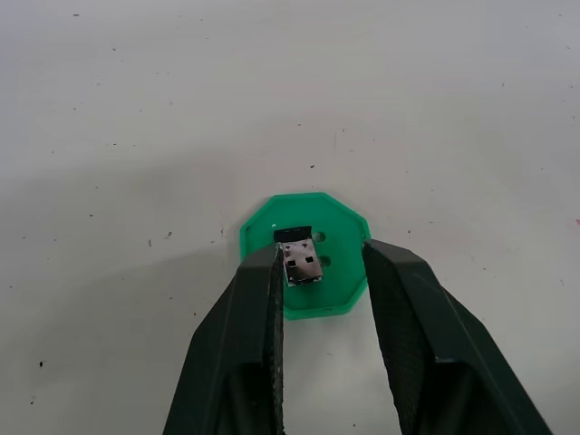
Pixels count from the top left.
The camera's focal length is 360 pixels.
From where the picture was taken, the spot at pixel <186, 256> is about 13cm away.
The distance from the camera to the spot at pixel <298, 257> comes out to 12cm.
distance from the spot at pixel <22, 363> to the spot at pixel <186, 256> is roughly 6cm
